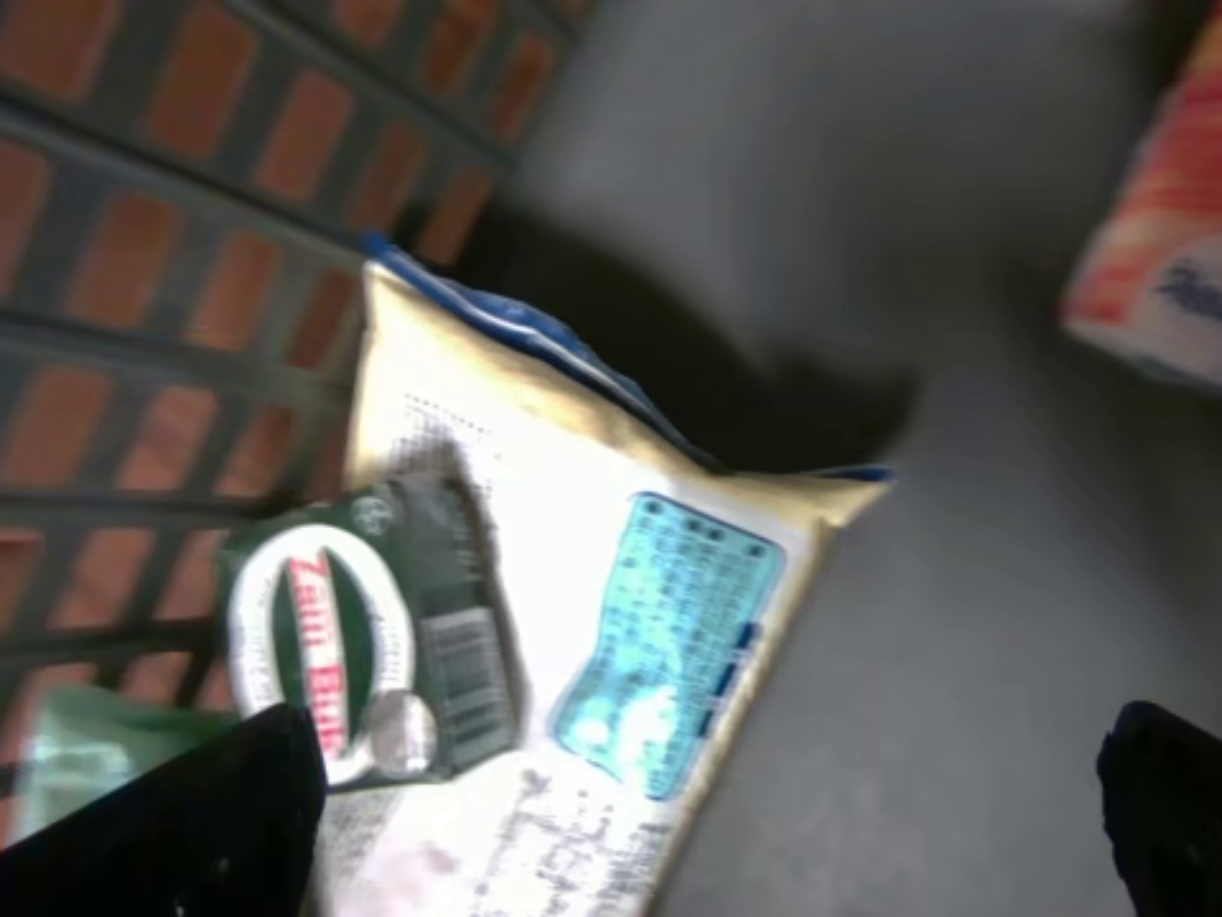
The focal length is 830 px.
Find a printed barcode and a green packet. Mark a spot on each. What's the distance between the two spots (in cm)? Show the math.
Printed barcode: at (474, 717), depth ≈ 17.2 cm
Green packet: at (367, 622), depth ≈ 17.3 cm
Difference across the image ≈ 3.0 cm
Depth difference = 17.3 − 17.2 = 0.1 cm
Distance = √(difference across the image² + depth difference²) = √(3.0² + 0.1²) = 3.0 cm
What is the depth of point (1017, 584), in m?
0.186
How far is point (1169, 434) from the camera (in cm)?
17.7
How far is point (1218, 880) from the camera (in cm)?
7.0
